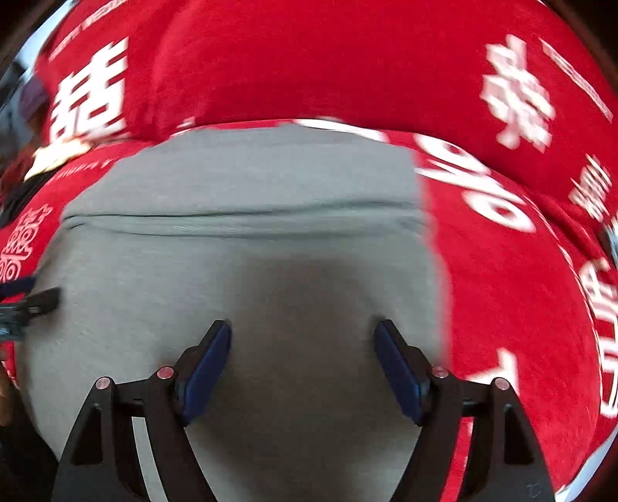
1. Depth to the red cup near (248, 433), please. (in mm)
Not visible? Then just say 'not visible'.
not visible
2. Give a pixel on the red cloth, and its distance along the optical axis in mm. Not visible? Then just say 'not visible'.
(502, 290), 131 mm
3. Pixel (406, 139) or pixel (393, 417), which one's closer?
Pixel (393, 417).
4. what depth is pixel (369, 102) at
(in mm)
268 mm.
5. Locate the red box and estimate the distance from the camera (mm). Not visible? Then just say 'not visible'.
not visible
